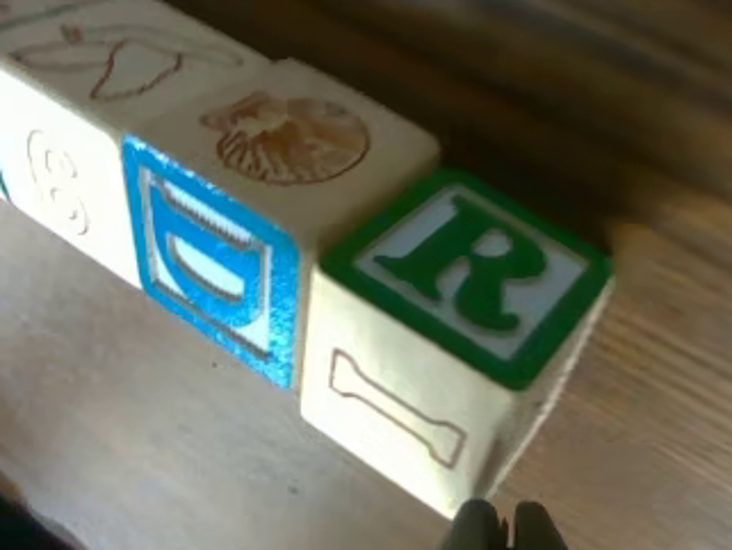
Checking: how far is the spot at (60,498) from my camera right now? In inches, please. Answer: 13.6
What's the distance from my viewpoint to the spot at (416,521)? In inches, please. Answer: 6.7
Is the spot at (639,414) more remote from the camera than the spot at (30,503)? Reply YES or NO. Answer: NO
